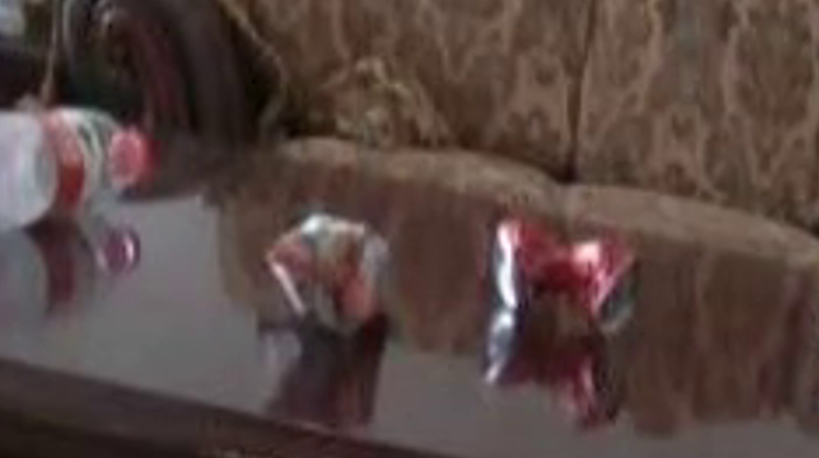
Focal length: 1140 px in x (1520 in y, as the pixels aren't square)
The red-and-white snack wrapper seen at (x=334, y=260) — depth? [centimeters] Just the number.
71.8

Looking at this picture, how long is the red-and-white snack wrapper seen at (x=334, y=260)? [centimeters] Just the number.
7.4

